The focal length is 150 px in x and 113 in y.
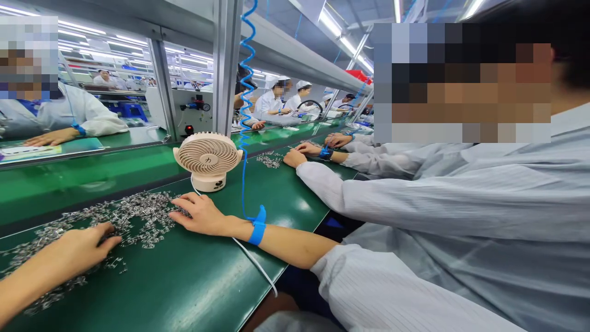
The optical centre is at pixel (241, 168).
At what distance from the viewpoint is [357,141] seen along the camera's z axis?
866 mm

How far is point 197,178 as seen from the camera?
1.247 feet

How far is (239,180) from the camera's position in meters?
0.464

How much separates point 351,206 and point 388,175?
51.4cm

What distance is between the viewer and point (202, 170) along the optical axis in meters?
0.342

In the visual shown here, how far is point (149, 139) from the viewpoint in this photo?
890 millimetres

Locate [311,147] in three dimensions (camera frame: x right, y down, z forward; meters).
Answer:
(0.312, -0.123, 0.657)

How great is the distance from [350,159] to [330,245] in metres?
0.550

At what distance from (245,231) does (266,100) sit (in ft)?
6.541

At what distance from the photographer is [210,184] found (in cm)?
37.8

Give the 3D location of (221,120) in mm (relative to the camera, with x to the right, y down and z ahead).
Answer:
(-53, -175, 413)

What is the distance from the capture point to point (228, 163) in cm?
33.9

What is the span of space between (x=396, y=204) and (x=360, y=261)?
18.3 cm

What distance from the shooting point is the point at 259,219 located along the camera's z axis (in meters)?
0.275

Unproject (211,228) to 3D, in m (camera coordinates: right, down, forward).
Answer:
(-0.051, 0.137, 0.254)

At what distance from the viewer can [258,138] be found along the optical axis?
1.106m

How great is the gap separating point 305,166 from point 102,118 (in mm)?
989
